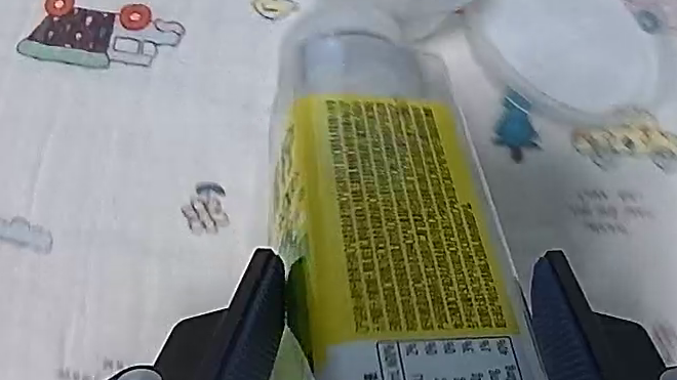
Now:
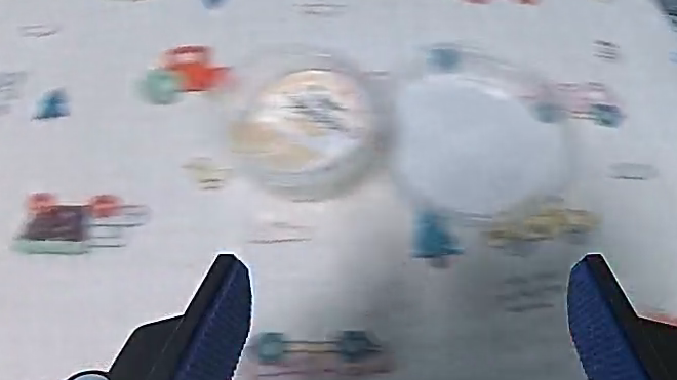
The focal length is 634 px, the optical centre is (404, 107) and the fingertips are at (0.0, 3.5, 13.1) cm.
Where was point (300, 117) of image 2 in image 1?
out of view
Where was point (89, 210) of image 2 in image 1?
[118, 19]
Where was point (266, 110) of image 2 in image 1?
out of view
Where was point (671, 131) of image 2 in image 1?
out of view
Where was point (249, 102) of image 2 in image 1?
out of view
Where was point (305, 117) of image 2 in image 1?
out of view
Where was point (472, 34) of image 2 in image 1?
out of view
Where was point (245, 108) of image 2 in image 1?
out of view
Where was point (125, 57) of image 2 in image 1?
out of view
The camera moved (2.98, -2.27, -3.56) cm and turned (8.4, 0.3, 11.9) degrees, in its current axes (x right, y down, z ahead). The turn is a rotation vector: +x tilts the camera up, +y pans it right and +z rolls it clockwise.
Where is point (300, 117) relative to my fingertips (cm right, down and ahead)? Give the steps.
Match in image 1: out of view, so can't triangulate
Estimated depth: about 27.3 cm
Right of the camera = (x - centre x) * depth / focal length = (300 - 404) * 27.3 / 634 = -4.5 cm
Down from the camera = (y - centre y) * depth / focal length = (117 - 107) * 27.3 / 634 = 0.4 cm
Offset = (right, down, depth) - fingertips = (-4.5, 0.4, 27.3) - (0.0, 3.5, 13.1) = (-4.5, -3.1, 14.2) cm
Between the fingers? no
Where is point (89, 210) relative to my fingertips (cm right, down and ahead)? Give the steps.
Match in image 1: (118, 19)
Lens distortion: too large to triangulate
Estimated depth: about 23.8 cm
Right of the camera: about -13.1 cm
Down from the camera: about 4.3 cm
Offset = (right, down, depth) - fingertips = (-13.1, 4.3, 23.8) - (0.0, 3.5, 13.1) = (-13.1, 0.8, 10.7) cm
Between the fingers? no
